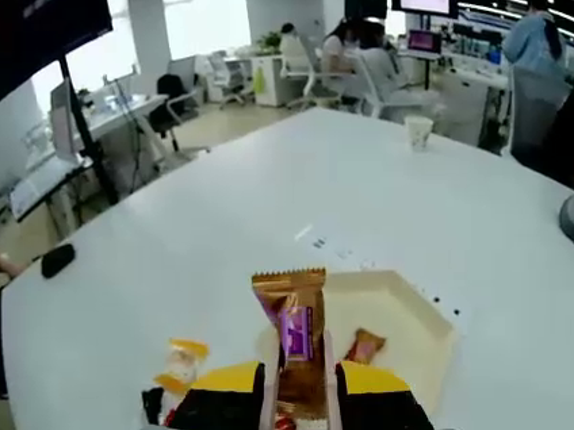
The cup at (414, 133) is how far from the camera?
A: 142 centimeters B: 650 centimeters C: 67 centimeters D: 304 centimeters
C
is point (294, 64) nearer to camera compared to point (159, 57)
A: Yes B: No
A
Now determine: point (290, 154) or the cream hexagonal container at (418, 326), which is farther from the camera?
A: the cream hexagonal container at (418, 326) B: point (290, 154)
B
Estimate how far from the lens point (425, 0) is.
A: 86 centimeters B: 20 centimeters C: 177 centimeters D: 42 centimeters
C
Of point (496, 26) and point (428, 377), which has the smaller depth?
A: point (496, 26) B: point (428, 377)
B
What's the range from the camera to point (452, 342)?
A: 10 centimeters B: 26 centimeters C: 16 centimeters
B
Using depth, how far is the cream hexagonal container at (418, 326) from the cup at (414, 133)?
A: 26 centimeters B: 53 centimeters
B
